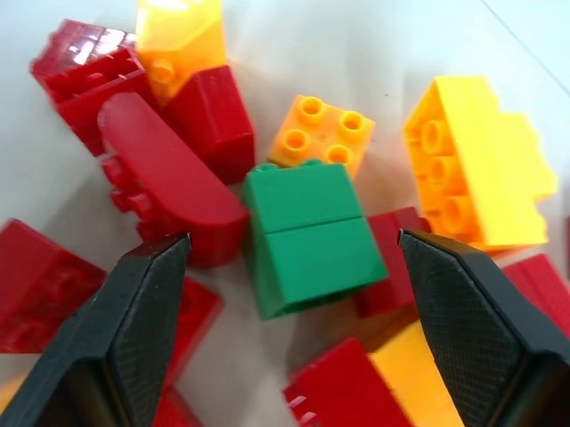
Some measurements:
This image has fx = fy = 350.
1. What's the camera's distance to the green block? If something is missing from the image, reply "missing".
Its depth is about 0.098 metres.
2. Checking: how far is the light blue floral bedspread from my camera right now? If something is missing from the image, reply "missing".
missing
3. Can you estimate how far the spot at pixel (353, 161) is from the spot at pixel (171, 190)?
I'd say 0.064 metres.
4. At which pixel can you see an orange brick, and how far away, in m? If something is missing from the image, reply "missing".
(321, 133), 0.128 metres
